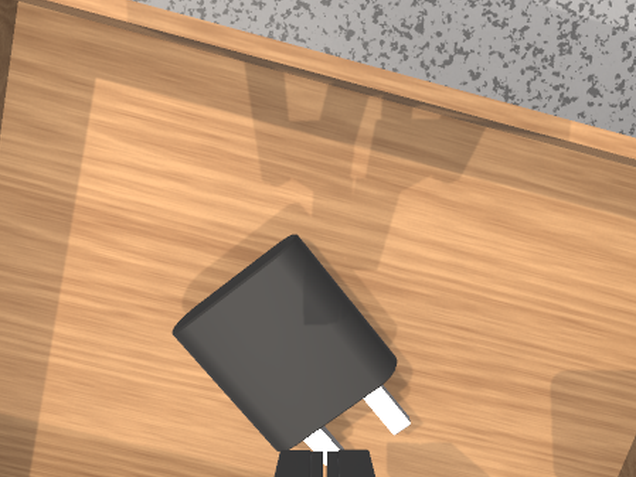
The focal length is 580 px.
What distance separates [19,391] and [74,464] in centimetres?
3.0

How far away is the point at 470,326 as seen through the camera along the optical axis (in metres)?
0.17

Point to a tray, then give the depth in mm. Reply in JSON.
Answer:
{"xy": [247, 160], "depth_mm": 163}

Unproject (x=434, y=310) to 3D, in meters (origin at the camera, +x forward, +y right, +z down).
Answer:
(0.173, 0.035, 0.022)

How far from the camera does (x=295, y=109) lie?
16.0 centimetres

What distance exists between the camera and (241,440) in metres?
0.18

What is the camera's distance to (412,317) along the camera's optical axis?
0.17m

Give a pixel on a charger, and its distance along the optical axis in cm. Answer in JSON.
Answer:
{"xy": [291, 350], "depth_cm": 15.8}

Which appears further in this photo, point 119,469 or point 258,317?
point 119,469

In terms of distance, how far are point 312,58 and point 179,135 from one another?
0.06 m

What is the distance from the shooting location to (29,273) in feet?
0.56

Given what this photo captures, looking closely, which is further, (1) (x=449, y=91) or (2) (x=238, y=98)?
(2) (x=238, y=98)

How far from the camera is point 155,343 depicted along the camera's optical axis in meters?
0.17

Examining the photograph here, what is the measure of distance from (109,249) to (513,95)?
4.86 inches

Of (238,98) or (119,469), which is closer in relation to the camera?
(238,98)

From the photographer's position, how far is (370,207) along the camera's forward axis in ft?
0.54

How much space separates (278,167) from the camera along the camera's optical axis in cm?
16.3

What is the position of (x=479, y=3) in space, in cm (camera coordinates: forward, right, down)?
(15.6, 4.4, -6.4)

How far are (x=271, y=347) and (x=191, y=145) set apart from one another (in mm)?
60
